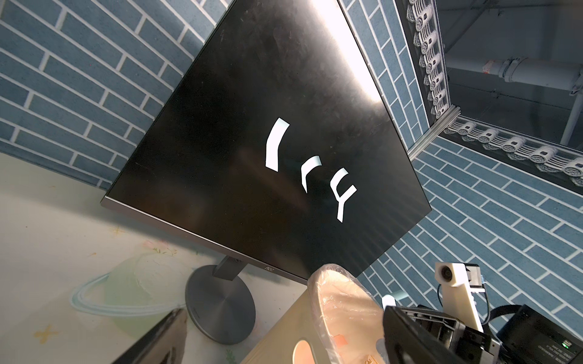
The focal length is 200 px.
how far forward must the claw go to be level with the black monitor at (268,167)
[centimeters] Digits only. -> 23.4
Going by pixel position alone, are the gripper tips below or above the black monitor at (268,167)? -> Below
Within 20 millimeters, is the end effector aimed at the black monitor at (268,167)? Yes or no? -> No
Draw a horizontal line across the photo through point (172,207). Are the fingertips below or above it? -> Below
